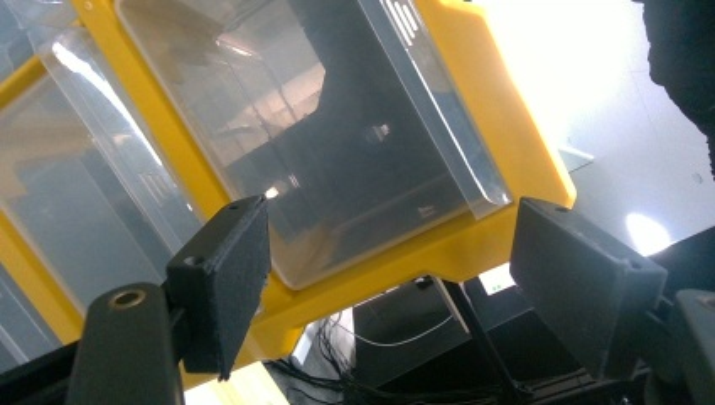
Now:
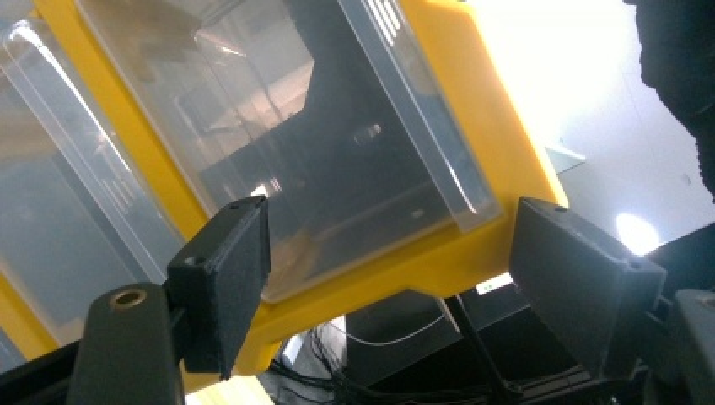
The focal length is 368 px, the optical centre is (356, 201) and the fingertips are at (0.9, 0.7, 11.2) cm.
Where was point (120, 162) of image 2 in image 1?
[153, 158]
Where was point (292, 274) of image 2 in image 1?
[312, 263]
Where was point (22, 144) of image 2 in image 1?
[56, 144]
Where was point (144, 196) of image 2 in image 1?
[175, 189]
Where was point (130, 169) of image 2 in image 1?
[163, 164]
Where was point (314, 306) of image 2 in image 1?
[334, 292]
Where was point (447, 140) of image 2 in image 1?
[462, 133]
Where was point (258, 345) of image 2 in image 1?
[280, 330]
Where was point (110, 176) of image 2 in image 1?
[145, 170]
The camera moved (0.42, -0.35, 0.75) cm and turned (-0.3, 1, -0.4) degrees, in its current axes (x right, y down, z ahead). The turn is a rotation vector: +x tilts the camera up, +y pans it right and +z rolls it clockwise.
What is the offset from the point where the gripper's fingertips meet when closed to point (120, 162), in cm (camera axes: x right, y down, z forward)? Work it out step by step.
Match in image 1: (153, 158)
Lens distortion: small
With the camera's turn undone = (153, 158) rotated by (0.3, -1, 0.4) degrees = (145, 154)
Disparity in x = 145 - 120 = 25 px
Pixels from centre = 145 - 356 = -211 px
Depth = (focal length * move right - pixels from centre * move ahead) / disparity = (368 * 0.42 - (-211) * 0.75) / 25 = (154.56 - (-158.25)) / 25 = 312.81 / 25 = 12.5 cm
Right of the camera = (x - centre x) * depth / focal length = (120 - 356) * 12.5 / 368 = -8.0 cm
Down from the camera = (y - centre y) * depth / focal length = (162 - 201) * 12.5 / 368 = -1.3 cm
From the fingertips = (right, down, depth) - fingertips = (-8.0, -1.3, 12.5) - (0.9, 0.7, 11.2) = (-8.9, -2.0, 1.3) cm
Would closing now pinch that exact spot? no
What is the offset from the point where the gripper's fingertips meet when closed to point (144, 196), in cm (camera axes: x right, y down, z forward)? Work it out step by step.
Match in image 1: (175, 189)
Lens distortion: small
With the camera's turn undone = (175, 189) rotated by (0.3, -1, 0.4) degrees = (167, 186)
Disparity in x = 167 - 144 = 23 px
Pixels from centre = 167 - 356 = -189 px
Depth = (focal length * move right - pixels from centre * move ahead) / disparity = (368 * 0.42 - (-189) * 0.75) / 23 = (154.56 - (-141.75)) / 23 = 296.31 / 23 = 12.9 cm
Right of the camera = (x - centre x) * depth / focal length = (144 - 356) * 12.9 / 368 = -7.4 cm
Down from the camera = (y - centre y) * depth / focal length = (196 - 201) * 12.9 / 368 = -0.2 cm
From the fingertips = (right, down, depth) - fingertips = (-7.4, -0.2, 12.9) - (0.9, 0.7, 11.2) = (-8.3, -0.9, 1.7) cm
Would closing now pinch that exact spot? no
